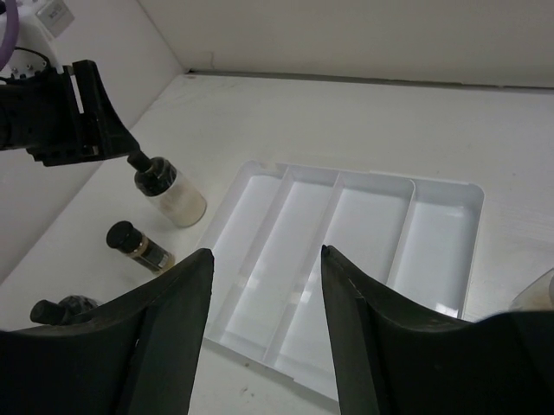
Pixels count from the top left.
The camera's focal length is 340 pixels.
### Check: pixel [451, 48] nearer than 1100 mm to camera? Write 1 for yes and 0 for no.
1

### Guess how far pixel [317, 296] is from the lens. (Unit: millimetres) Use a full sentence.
From the viewpoint of this photo, pixel [317, 296] is 414 mm away.

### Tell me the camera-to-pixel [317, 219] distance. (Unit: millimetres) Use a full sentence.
Pixel [317, 219] appears at a camera distance of 476 mm.

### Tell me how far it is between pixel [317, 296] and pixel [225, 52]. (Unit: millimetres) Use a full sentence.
The distance separating pixel [317, 296] and pixel [225, 52] is roughly 577 mm.

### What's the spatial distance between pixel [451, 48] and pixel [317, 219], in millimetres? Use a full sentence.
Measured point to point, pixel [451, 48] and pixel [317, 219] are 326 mm apart.

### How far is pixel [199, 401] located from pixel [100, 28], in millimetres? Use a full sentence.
A straight line from pixel [199, 401] to pixel [100, 28] would be 710 mm long.

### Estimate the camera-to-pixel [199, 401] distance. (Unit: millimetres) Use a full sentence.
From the lens, pixel [199, 401] is about 396 mm away.

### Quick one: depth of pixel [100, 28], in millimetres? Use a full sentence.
The depth of pixel [100, 28] is 684 mm.

